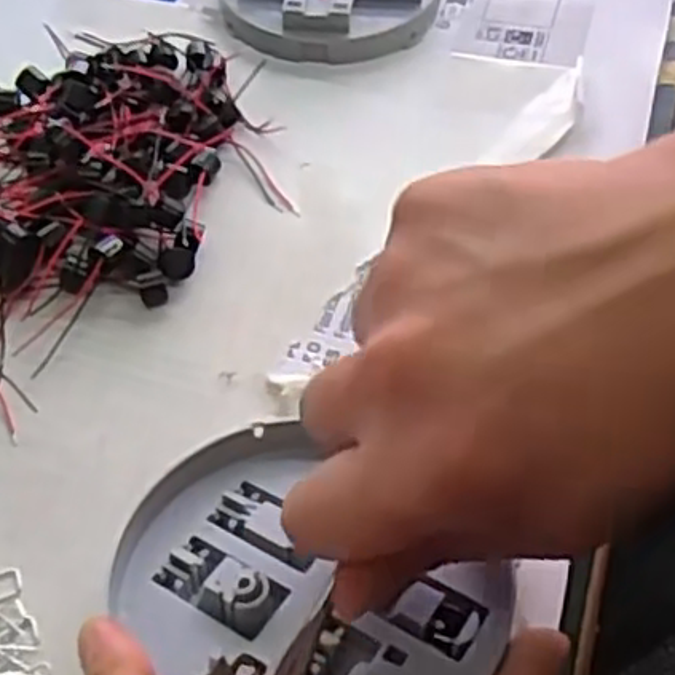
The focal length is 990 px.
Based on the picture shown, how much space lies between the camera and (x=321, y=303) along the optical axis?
1.166 feet

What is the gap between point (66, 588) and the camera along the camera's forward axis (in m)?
0.296

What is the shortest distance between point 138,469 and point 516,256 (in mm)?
155

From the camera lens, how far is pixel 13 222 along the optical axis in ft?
1.173

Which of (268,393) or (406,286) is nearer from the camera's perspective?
(406,286)

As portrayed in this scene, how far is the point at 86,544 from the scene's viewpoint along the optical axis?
304 mm

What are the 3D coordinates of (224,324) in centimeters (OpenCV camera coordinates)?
(-4.0, -0.5, 34.9)

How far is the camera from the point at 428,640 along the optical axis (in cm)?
26.2

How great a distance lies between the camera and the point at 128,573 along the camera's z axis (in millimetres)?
278

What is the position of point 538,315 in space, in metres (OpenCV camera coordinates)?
(0.042, -0.005, 0.214)

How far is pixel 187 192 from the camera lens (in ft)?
1.263

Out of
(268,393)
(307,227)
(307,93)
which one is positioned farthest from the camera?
(307,93)

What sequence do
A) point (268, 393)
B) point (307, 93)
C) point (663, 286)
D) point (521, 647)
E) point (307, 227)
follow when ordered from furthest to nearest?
point (307, 93), point (307, 227), point (268, 393), point (521, 647), point (663, 286)

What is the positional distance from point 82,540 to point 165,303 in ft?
0.295

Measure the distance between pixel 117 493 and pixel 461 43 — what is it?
0.250 m

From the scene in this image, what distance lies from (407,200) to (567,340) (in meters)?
0.053

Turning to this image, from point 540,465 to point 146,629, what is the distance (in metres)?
0.118

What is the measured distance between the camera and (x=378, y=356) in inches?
8.80

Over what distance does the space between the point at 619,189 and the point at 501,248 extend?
30 millimetres

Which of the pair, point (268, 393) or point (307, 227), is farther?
point (307, 227)

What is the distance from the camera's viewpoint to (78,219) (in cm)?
35.7

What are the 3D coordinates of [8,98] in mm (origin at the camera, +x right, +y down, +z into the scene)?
(-136, -99, 396)
